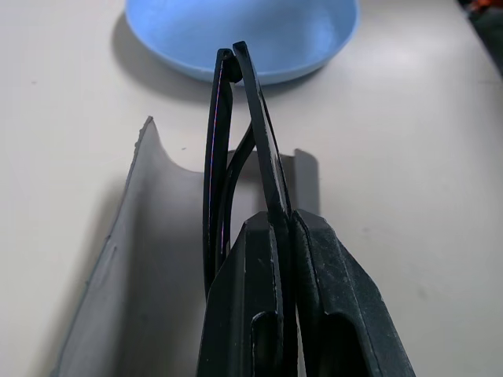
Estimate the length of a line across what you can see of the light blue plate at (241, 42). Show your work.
Actual span ≈ 14.6 cm
Opposite edges: (142, 42), (346, 42)
Apparent span = 346 − 142 = 204 px
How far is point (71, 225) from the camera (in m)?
0.164
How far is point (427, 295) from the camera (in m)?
0.157
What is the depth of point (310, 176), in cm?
18.3
